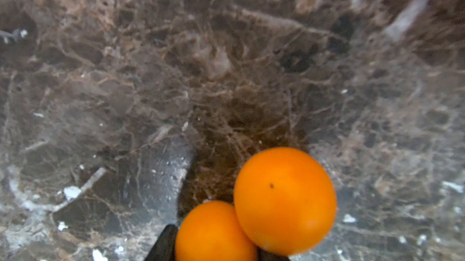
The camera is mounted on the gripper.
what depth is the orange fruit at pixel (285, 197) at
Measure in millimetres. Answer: 63 mm
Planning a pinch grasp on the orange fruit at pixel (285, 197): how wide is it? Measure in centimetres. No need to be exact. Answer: 3 cm
